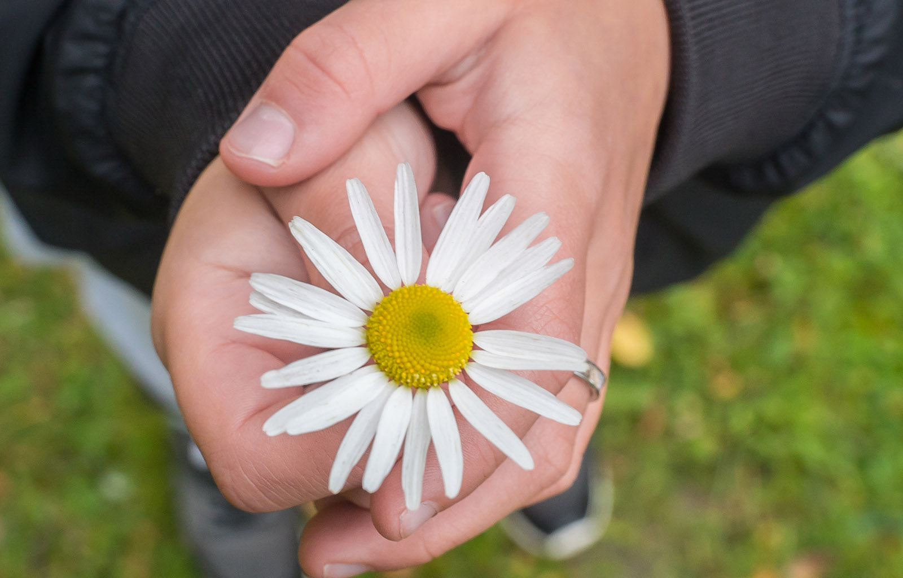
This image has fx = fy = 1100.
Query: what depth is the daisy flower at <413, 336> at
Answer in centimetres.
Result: 20.4 centimetres
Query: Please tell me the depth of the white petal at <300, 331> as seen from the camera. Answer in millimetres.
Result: 202 millimetres
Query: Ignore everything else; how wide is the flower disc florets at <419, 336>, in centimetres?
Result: 2.0 centimetres
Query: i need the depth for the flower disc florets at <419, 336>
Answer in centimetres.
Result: 20.4 centimetres
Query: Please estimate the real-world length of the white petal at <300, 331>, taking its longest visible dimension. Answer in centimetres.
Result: 2.4 centimetres
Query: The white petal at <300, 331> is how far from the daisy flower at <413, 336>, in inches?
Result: 0.8 inches
